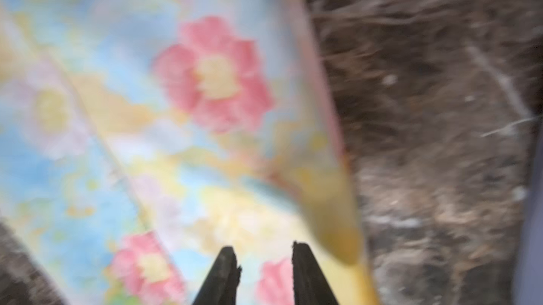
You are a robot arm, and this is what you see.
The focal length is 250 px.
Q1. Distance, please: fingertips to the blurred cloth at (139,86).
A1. Approximately 8.6 cm.

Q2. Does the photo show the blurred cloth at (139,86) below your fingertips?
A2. No.

